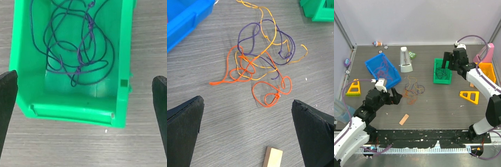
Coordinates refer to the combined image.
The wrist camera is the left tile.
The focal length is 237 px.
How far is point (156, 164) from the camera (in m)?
0.290
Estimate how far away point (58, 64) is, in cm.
31.2
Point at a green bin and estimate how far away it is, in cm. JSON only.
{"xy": [25, 2], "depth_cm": 24.3}
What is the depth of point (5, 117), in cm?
13.1
